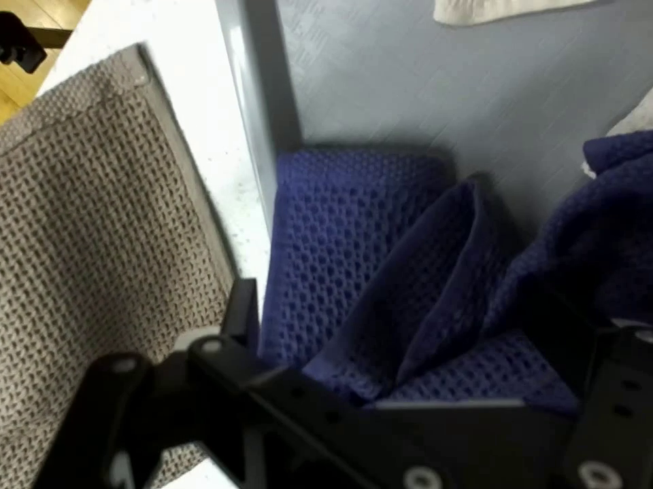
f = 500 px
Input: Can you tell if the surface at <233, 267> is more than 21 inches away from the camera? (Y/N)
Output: N.
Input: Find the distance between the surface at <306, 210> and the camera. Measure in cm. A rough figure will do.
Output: 20 centimeters.
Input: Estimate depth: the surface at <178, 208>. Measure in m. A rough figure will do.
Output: 0.24 meters.
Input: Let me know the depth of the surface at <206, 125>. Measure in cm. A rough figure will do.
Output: 23 centimeters.
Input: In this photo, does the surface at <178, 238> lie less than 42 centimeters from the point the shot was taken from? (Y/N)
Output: Y.
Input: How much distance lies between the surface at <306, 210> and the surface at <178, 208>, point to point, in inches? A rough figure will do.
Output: 3 inches.
